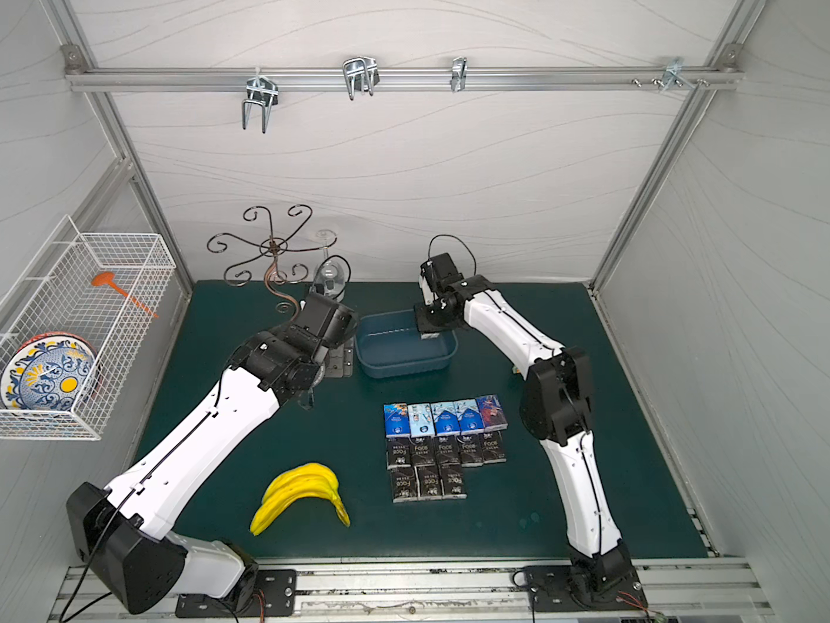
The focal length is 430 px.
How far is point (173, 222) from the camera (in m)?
1.092
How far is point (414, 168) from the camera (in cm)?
100.1
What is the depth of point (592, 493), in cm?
64.6
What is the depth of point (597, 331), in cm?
114.8
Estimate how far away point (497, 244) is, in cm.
118.8
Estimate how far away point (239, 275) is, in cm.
80.1
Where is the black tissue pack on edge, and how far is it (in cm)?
(403, 480), 85.6 cm
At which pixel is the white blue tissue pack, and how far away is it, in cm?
(423, 424), 93.2 cm
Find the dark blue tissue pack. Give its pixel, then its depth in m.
(396, 415), 0.944 m
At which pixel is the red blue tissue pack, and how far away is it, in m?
(490, 406), 0.959 m
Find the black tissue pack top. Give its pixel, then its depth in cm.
(493, 448), 90.5 cm
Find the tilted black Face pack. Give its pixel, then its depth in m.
(429, 477), 0.863 m
